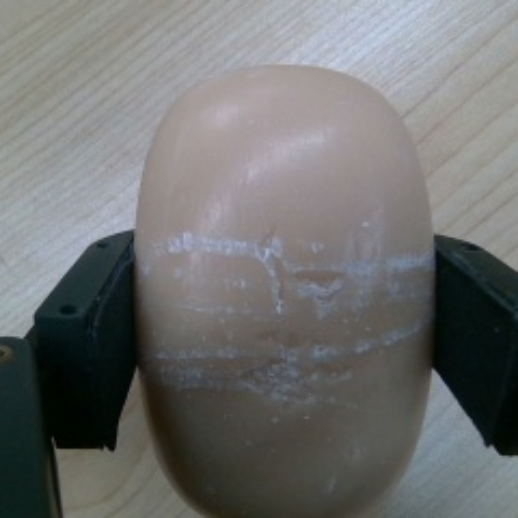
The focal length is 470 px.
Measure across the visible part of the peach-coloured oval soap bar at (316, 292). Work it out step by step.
Real size: about 5.3 cm
Edge pixels: (137, 292), (432, 292)
Apparent size = 432 - 137 = 295 px
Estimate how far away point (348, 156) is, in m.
0.078
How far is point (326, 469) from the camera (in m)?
0.076
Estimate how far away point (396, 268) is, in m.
0.078
